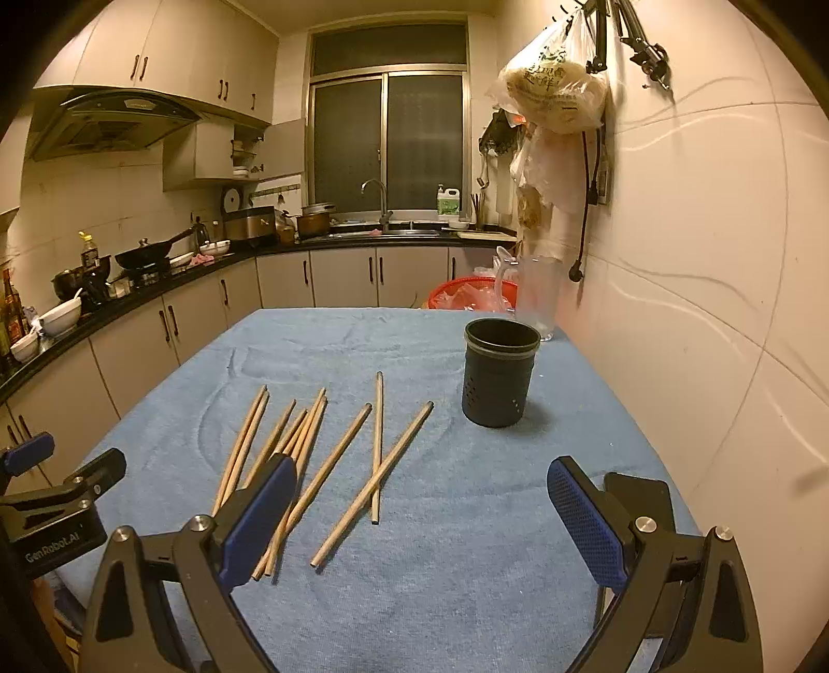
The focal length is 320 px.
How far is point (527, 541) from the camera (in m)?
0.212
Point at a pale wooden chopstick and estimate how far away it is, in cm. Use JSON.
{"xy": [243, 430], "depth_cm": 31.4}
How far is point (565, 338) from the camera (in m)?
0.573
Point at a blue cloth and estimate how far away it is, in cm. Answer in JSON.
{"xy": [470, 575], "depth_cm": 18.9}
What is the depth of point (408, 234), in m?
1.705
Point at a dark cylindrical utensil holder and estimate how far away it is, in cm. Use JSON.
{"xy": [502, 347], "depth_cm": 29.8}
